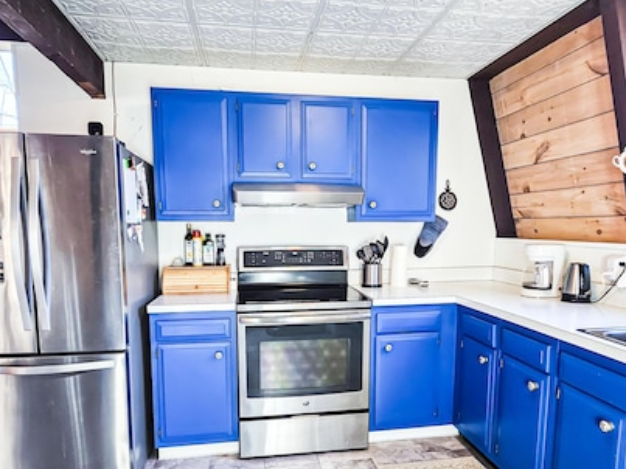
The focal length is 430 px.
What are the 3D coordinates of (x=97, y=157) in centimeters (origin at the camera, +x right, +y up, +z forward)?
(-99, 34, 206)

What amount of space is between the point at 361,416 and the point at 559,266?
1500 millimetres

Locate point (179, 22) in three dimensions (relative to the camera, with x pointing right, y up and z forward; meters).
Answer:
(-0.68, 1.06, 2.34)

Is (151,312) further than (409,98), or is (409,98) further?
(409,98)

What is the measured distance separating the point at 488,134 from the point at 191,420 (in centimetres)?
275

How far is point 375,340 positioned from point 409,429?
0.66 meters

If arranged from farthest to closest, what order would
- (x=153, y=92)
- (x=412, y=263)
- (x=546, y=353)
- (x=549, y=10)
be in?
(x=412, y=263) > (x=153, y=92) > (x=549, y=10) > (x=546, y=353)

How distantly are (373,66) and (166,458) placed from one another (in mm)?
2765

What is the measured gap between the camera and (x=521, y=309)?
212 centimetres

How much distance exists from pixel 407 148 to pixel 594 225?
1.22 meters

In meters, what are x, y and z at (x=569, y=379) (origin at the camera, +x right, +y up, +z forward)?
(1.05, -0.60, 1.70)

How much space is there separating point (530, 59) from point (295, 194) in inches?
62.0

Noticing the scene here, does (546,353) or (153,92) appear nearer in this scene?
(546,353)

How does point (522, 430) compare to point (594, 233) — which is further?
point (594, 233)

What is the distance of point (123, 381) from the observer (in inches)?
83.2

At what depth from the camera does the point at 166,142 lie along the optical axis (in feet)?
8.95

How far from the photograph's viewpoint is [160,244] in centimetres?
290

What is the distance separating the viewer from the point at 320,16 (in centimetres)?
227

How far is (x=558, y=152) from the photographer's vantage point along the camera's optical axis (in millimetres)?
2559

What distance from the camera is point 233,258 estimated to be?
9.76ft

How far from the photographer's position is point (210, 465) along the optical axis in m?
2.36

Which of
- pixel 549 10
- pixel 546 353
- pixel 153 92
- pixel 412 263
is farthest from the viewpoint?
pixel 412 263

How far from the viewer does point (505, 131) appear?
3046 millimetres
